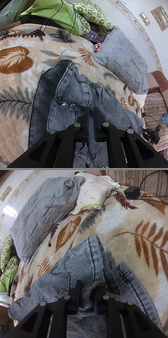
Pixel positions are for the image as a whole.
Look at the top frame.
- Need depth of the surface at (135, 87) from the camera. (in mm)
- About 591 mm.
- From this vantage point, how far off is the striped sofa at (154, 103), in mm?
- About 645 mm.
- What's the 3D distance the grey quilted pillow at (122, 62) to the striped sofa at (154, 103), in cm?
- About 70.8 cm.
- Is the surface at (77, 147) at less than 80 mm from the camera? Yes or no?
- No.
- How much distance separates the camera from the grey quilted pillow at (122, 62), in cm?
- About 49.0 cm.
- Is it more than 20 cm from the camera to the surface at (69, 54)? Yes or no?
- Yes.
